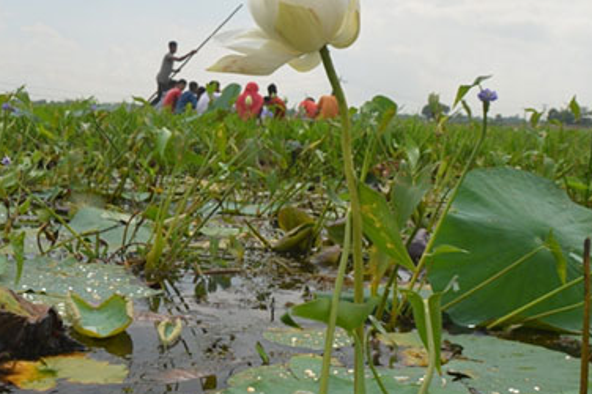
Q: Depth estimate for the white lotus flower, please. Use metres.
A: 1.00 m
